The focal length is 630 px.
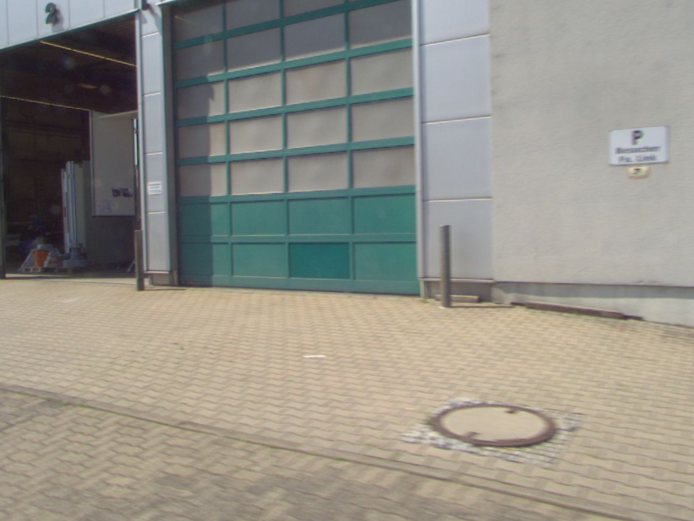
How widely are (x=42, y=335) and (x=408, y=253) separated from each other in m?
4.84

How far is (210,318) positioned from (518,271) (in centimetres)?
395

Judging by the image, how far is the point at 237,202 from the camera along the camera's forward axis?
10.5 metres

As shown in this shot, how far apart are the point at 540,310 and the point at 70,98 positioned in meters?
26.3

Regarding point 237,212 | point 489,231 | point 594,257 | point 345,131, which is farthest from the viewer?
point 237,212

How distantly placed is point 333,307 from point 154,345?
8.68ft

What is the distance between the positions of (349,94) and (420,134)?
4.71 feet

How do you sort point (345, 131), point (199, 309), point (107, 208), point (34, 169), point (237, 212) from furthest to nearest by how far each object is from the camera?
point (34, 169) > point (107, 208) > point (237, 212) > point (345, 131) > point (199, 309)

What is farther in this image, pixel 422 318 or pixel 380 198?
pixel 380 198

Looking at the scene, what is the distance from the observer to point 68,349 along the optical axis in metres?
6.65

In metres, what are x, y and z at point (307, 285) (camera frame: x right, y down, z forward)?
(-0.62, 0.37, 9.88)

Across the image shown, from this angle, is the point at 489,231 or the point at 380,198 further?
the point at 380,198

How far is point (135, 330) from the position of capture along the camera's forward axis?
7566 millimetres

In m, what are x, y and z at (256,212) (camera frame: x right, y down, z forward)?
(-1.48, -0.75, 10.31)

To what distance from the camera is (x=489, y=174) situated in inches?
319

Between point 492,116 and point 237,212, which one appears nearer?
point 492,116

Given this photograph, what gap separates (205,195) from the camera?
10.9m

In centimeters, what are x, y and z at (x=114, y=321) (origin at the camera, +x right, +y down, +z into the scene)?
(-299, 76, 810)

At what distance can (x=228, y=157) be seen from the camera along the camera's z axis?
1048 cm

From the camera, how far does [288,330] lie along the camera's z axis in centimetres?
721

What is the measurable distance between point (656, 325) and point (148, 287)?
26.2 feet

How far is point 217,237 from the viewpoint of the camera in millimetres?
10694

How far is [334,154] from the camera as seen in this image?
9496 mm
